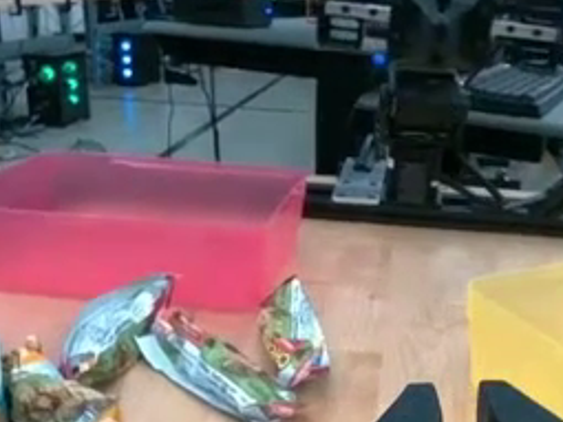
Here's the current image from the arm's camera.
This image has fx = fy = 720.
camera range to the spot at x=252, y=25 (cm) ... 145.2
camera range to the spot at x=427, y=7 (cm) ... 50.2
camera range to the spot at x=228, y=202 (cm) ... 70.8
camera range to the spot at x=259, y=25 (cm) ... 145.4
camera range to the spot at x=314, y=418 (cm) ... 41.2
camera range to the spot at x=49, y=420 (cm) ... 37.9
